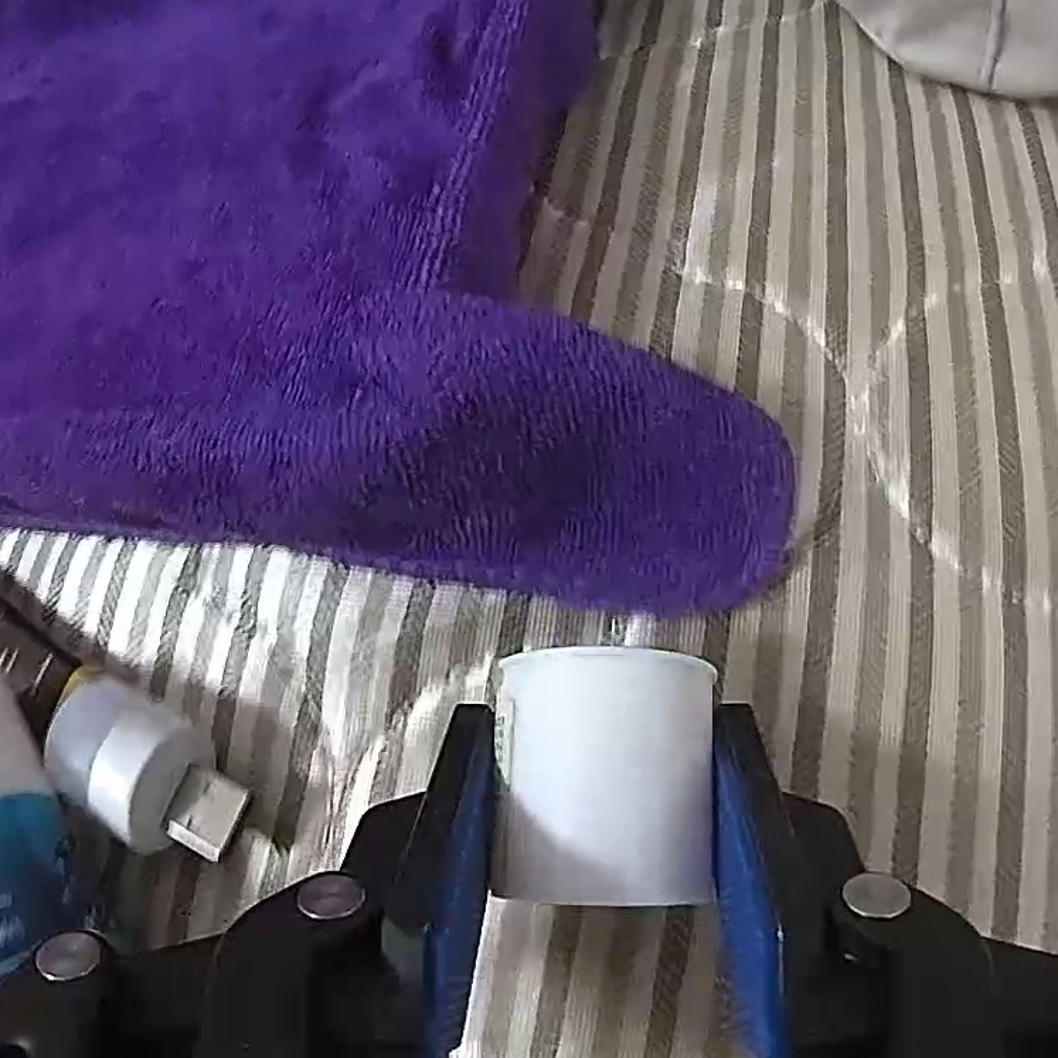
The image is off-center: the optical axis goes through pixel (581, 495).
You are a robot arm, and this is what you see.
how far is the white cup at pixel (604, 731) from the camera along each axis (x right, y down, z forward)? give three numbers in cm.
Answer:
0.0, 2.5, 9.8
